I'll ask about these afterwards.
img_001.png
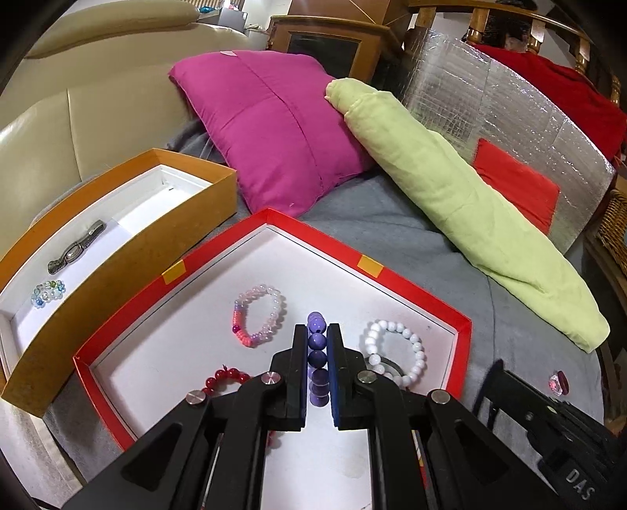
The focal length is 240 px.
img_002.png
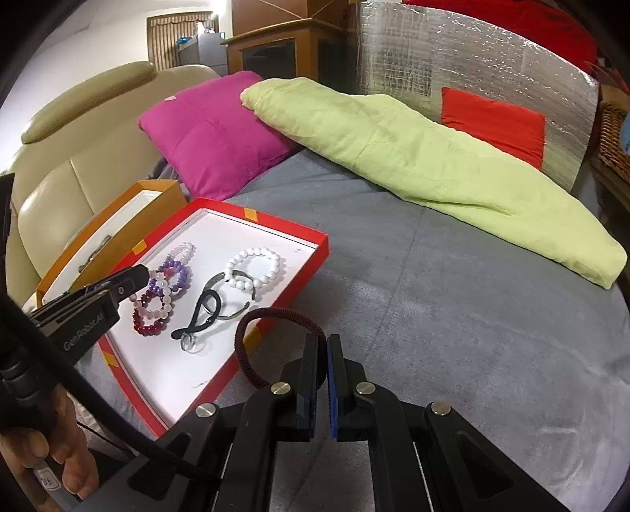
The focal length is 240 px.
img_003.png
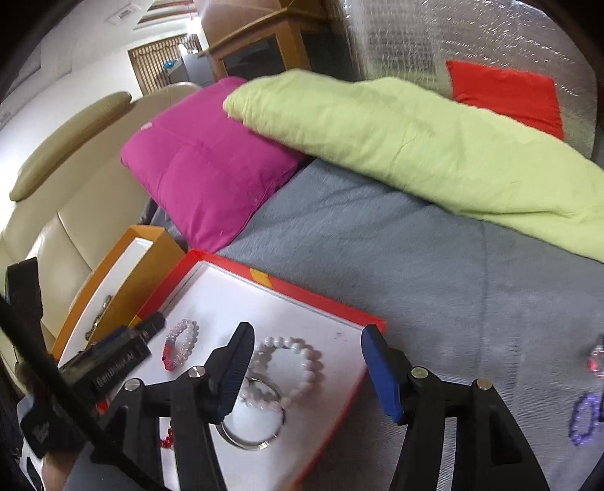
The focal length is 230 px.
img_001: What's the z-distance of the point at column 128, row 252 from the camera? 16.4 cm
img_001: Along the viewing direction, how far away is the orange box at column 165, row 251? 21.0 cm
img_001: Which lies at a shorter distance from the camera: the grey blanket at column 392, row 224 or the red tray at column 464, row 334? the red tray
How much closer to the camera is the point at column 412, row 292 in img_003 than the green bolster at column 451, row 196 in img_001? 12.3 cm
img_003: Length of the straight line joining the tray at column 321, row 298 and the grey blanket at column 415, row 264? 11.3 cm
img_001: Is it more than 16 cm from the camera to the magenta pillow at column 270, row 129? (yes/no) yes
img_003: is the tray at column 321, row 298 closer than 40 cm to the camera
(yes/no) yes
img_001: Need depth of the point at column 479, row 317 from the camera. 27.4 cm
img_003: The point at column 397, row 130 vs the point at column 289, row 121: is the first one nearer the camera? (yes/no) yes
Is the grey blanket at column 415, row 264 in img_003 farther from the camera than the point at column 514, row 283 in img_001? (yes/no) no
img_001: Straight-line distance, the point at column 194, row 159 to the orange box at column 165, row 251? 14.8 cm
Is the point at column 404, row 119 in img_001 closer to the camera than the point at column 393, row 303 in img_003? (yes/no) no
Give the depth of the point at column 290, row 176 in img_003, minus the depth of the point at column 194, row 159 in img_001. 10.4 cm
